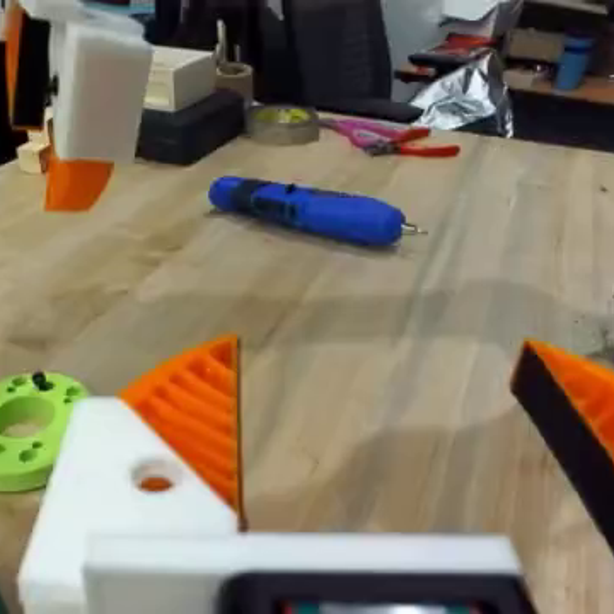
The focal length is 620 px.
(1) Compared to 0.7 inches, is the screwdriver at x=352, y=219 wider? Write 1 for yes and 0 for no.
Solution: 1
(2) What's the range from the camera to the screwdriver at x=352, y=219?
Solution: roughly 58.8 centimeters
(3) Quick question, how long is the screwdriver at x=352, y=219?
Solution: roughly 22.3 centimeters
